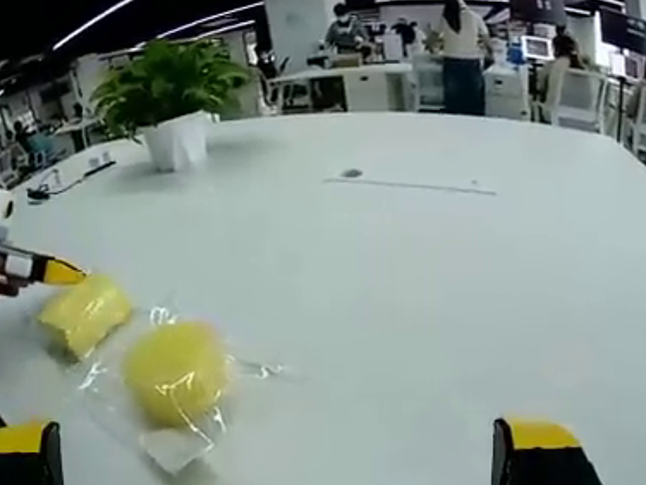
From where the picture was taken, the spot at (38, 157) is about 4.28m away.
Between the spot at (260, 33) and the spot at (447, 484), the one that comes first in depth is the spot at (447, 484).
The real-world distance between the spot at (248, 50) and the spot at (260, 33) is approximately 0.38m.
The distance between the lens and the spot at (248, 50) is 5.60m.
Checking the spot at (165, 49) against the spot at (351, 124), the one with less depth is the spot at (165, 49).
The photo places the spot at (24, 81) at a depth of 4.34m.
